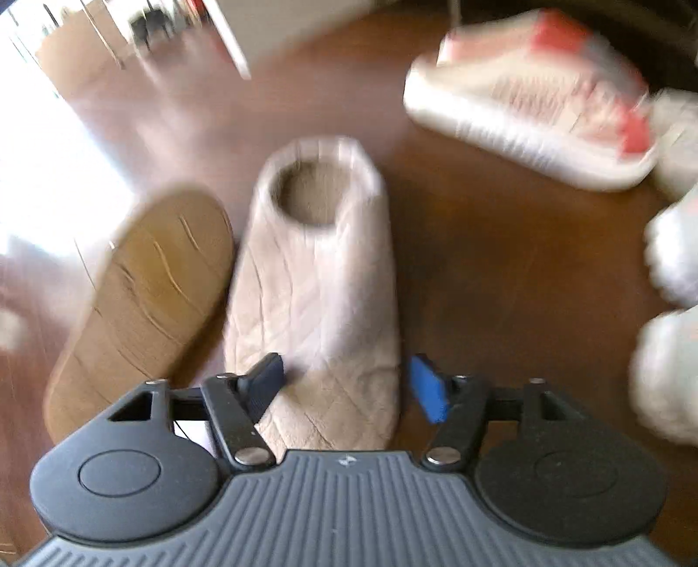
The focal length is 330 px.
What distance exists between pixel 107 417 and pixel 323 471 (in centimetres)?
6.0

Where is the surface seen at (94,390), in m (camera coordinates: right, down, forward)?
(-0.188, 0.077, 0.173)

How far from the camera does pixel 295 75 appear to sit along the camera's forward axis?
14.31 inches

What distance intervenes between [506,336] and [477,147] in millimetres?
158

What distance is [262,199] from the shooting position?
0.641 feet

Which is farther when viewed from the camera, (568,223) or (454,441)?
(568,223)

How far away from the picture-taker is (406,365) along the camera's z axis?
18.1 cm

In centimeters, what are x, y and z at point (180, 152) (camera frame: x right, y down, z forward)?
(-21.7, -16.8, 34.7)

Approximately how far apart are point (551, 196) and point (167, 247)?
11.02 inches

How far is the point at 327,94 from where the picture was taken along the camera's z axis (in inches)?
12.65

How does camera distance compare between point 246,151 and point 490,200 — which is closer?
point 490,200

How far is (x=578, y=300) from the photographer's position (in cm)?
17.2

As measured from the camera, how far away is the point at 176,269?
200 mm

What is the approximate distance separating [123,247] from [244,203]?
11.6 cm

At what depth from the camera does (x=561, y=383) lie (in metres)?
0.15

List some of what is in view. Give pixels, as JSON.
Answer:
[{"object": "beige quilted slipper", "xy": [314, 287]}]

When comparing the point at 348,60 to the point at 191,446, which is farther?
the point at 348,60

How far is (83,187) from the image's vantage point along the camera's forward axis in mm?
418
